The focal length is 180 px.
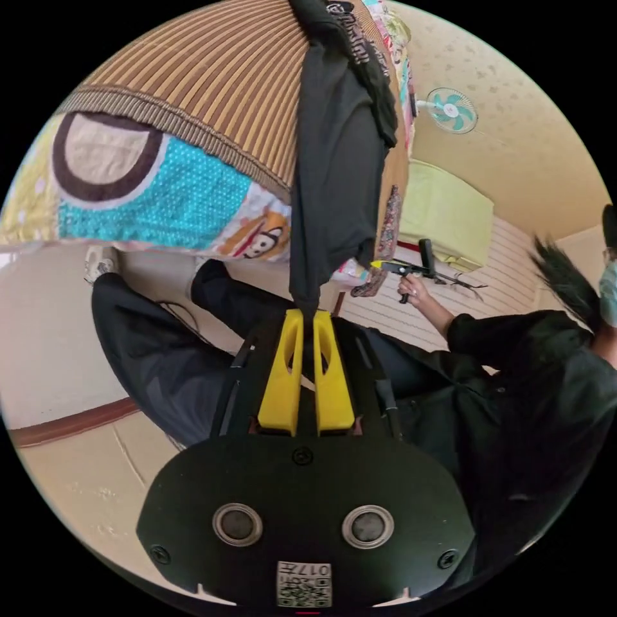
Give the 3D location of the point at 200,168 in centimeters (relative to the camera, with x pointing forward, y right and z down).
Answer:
(10.2, -9.1, -12.0)

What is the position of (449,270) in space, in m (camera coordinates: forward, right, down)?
(1.937, 1.815, -0.580)

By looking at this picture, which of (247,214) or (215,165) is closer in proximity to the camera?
(215,165)

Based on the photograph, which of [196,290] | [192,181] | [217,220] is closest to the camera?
[192,181]

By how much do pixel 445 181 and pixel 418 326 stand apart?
76.12 inches

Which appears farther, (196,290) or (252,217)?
(196,290)

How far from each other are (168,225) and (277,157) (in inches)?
5.20

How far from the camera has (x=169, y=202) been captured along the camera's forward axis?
0.106 meters

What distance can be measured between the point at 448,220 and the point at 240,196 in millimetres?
2404

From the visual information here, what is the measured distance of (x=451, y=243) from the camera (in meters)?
1.651

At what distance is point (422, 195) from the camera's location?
1.568 metres

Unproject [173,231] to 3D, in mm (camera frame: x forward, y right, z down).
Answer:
(131, -131, -80)

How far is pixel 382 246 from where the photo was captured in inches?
30.51

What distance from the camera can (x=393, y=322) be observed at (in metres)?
2.368

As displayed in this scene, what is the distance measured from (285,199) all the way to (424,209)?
2.203 m

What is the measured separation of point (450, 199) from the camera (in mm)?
1486

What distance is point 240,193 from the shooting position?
0.148 m

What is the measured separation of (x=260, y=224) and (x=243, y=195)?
0.049 m

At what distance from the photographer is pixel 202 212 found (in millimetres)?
136

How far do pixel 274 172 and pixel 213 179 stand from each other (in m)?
0.070

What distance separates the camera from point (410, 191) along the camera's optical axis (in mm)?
1588

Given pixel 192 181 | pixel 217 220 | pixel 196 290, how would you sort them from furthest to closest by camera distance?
pixel 196 290
pixel 217 220
pixel 192 181
